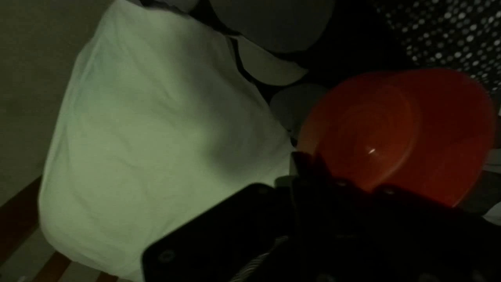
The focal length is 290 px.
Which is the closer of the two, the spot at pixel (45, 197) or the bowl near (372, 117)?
bowl near (372, 117)
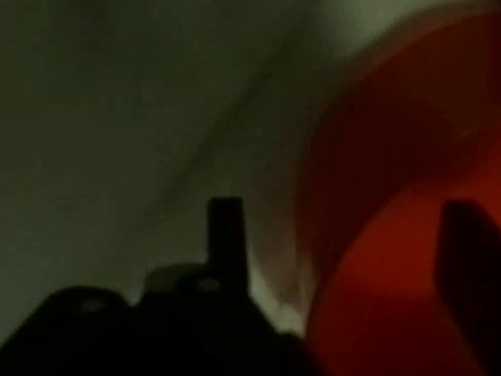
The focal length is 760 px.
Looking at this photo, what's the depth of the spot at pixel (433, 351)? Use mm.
222
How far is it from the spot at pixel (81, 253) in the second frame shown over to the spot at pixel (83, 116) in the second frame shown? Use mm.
42
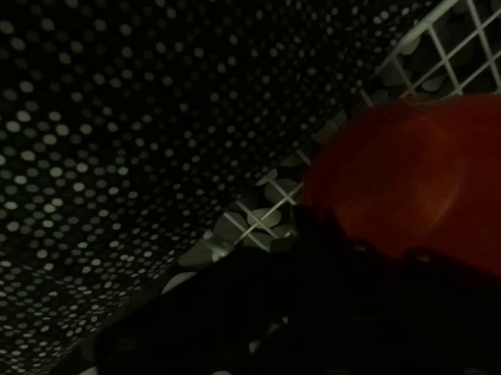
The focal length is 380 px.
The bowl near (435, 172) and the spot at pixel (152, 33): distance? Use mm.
161
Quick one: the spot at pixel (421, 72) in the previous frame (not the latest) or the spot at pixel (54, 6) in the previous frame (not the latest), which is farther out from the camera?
spot at pixel (421, 72) in the previous frame (not the latest)
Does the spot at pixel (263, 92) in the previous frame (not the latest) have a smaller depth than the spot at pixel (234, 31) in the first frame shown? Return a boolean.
true
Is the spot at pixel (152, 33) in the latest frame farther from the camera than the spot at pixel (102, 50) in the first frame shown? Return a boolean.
false
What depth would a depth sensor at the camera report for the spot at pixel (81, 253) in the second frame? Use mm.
190
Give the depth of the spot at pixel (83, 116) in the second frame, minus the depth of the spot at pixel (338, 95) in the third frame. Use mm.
-61
